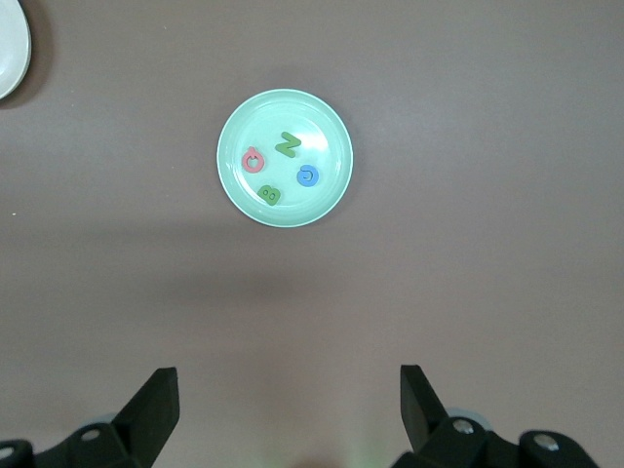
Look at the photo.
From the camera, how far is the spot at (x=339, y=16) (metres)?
roughly 0.535 metres
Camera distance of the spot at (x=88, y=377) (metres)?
roughly 0.643 metres
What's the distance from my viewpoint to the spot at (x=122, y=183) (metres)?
roughly 0.585 metres
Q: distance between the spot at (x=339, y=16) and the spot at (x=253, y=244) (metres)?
roughly 0.359 metres
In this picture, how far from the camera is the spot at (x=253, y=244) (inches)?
roughly 23.5 inches
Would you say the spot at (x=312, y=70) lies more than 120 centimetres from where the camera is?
no
